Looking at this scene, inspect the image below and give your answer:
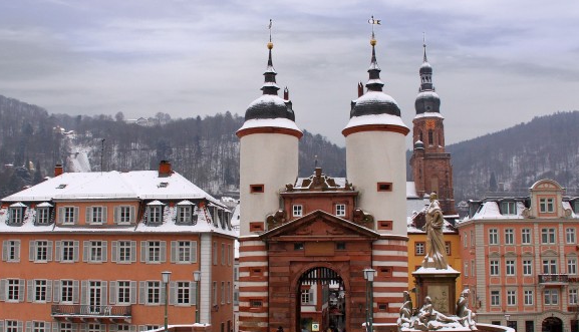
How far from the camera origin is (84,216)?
5261cm

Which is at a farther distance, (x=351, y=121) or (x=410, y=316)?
(x=351, y=121)

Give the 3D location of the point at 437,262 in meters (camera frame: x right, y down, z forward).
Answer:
(5.39, 3.52, 29.47)

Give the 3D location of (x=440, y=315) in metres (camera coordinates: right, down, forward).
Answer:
(5.20, 5.17, 27.82)

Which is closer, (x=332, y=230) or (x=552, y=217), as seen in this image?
(x=332, y=230)

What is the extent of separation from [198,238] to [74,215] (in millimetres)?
8602

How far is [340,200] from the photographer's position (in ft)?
166

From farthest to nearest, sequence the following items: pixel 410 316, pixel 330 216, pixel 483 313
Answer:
1. pixel 483 313
2. pixel 330 216
3. pixel 410 316

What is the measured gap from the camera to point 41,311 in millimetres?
51521

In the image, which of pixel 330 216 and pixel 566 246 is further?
pixel 566 246

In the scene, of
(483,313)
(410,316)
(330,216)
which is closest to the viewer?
(410,316)

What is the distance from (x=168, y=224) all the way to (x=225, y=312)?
821 centimetres

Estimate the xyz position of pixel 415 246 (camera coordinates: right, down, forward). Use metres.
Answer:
(11.98, 7.61, 76.37)

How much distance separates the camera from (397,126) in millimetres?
51846

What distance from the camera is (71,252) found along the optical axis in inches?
2055

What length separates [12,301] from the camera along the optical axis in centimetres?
5197

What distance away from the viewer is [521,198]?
67.2 meters

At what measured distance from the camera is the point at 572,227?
65130 millimetres

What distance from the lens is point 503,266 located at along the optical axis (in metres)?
65.0

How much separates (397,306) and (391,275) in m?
1.89

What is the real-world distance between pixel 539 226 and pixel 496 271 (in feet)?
16.6

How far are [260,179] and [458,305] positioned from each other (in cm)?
2482

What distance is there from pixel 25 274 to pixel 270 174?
57.0 ft
